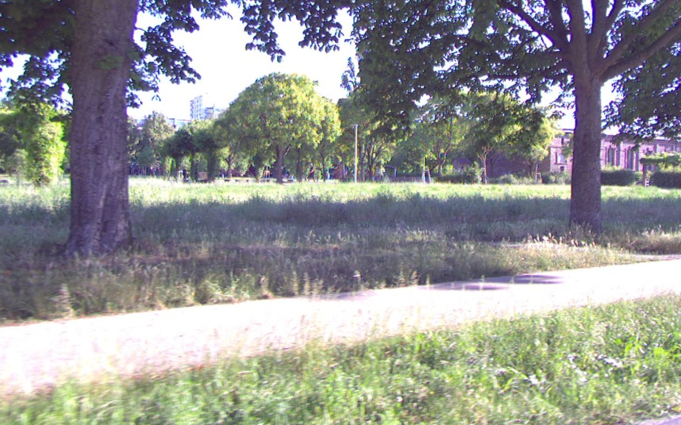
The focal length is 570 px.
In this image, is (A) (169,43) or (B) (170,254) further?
(A) (169,43)

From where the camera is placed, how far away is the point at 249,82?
39895 mm

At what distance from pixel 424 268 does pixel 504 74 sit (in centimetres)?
827

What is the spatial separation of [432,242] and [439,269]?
901 millimetres

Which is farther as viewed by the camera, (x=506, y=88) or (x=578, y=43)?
(x=506, y=88)

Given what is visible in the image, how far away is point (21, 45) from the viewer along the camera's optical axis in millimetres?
8674

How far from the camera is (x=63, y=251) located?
6.86 meters

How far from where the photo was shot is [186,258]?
7147 mm

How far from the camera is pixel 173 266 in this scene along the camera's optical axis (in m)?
6.75

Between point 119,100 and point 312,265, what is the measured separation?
3.20m

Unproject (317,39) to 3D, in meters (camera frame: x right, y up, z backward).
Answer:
(-0.41, 2.92, -9.83)

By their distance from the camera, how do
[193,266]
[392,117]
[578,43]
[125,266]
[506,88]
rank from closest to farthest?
[125,266], [193,266], [578,43], [392,117], [506,88]

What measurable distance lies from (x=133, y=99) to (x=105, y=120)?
5042mm

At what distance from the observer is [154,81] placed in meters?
11.9

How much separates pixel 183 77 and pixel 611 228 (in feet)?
30.1

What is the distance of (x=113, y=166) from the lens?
7.09 meters

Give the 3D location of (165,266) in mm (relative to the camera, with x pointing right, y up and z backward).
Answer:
(-2071, -610, -6723)

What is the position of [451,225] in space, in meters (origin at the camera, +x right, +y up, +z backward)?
(2.37, -0.26, -12.33)

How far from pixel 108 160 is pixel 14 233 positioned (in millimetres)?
2114

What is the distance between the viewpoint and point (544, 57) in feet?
37.9

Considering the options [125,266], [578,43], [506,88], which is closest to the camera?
[125,266]

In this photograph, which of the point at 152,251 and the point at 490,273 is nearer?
the point at 152,251

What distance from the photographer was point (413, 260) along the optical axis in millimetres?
7676
